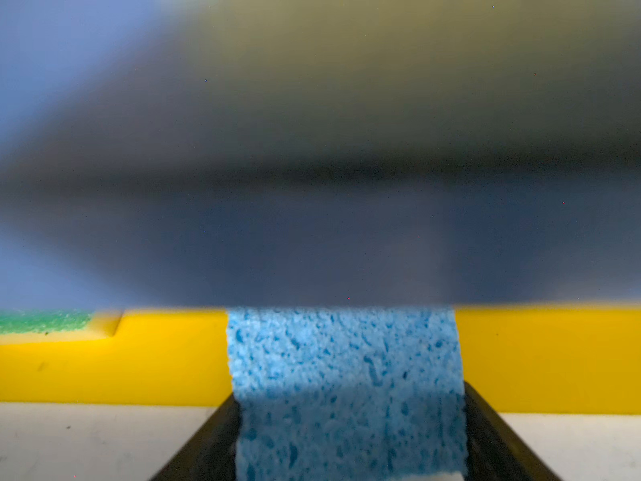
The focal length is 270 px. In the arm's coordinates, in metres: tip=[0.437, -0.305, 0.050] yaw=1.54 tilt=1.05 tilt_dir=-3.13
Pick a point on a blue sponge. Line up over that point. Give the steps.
Blue sponge: at (349, 389)
Where the gripper would land: (349, 390)
Gap right in the image ≈ 0.001 m
Gap up in the image ≈ -0.002 m
Image right, in the arm's axes = (cos(yaw), sin(yaw)) = (cos(1.54), sin(1.54)) = (0.031, 1.000)
Image up, in the arm's axes = (-sin(yaw), cos(yaw)) = (-1.000, 0.031)
Move = gap right * image right + gap up * image up = 0.001 * (0.031, 1.000) + (-0.002) * (-1.000, 0.031) = (0.002, 0.001) m
Target = tip + move = (0.437, -0.305) + (0.002, 0.001) = (0.439, -0.304) m
Length of the move = sqrt(0.002^2 + 0.001^2) = 0.002 m
Lined up to begin with (within 0.02 m)? 0.002 < 0.02, so yes
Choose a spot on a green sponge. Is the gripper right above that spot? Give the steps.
Green sponge: at (57, 326)
Where the gripper would land: (349, 390)
Gap right in the image ≈ -0.145 m
Gap up in the image ≈ 0.030 m
Image right, in the arm's axes = (cos(yaw), sin(yaw)) = (cos(1.54), sin(1.54)) = (0.031, 1.000)
Image up, in the arm's axes = (-sin(yaw), cos(yaw)) = (-1.000, 0.031)
Move = gap right * image right + gap up * image up = -0.145 * (0.031, 1.000) + 0.030 * (-1.000, 0.031) = (-0.034, -0.144) m
Target = tip + move = (0.437, -0.305) + (-0.034, -0.144) = (0.403, -0.449) m
Length of the move = sqrt((-0.034)^2 + (-0.144)^2) = 0.148 m
Lined up (within 0.02 m)? 0.148 >= 0.02, so no
